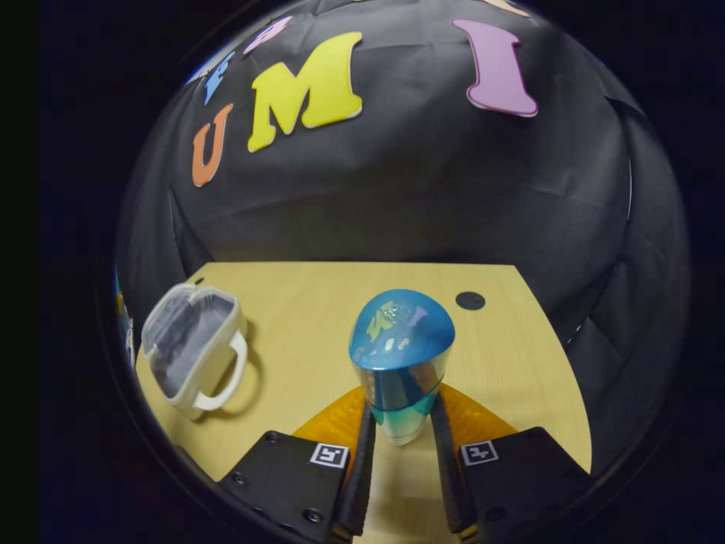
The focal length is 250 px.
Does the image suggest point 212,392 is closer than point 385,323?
No

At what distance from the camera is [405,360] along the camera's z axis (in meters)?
0.07

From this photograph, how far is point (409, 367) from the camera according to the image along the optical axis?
2.67 inches

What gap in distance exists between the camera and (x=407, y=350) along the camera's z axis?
0.07 meters

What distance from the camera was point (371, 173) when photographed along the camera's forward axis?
54.0 cm

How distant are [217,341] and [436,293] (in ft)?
1.34

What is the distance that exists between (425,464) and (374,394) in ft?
0.69

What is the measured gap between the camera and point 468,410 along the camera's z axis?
88mm

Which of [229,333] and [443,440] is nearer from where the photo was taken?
[443,440]

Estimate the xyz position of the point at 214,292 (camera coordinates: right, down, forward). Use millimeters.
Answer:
(-307, 38, 439)

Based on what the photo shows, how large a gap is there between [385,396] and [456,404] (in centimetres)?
4.6

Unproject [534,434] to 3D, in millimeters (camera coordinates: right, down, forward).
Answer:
(61, 67, 54)

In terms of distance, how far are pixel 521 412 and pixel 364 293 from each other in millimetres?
379

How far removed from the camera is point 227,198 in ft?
2.19

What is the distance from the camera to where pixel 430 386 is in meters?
0.08

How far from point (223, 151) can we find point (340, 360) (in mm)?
741

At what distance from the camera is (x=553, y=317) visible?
26.06 inches

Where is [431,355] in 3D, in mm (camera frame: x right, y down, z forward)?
(21, 29, 70)

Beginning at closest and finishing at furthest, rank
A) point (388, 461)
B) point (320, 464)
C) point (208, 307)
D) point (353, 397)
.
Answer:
point (320, 464)
point (353, 397)
point (388, 461)
point (208, 307)

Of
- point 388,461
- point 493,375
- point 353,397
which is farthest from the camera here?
point 493,375

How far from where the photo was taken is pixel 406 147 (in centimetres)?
47.5

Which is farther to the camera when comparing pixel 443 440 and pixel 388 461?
pixel 388 461
